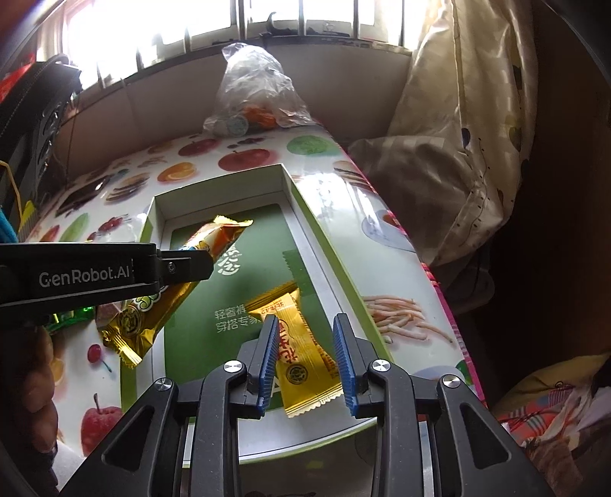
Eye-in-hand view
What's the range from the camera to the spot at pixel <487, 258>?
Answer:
19 inches
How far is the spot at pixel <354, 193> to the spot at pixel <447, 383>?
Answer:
9 inches
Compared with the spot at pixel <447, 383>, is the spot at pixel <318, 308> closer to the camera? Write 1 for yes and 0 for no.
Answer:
0
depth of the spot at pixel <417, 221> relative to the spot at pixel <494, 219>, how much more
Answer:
4 inches
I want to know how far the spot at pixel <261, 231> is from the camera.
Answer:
8 inches
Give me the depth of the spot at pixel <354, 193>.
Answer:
10 inches
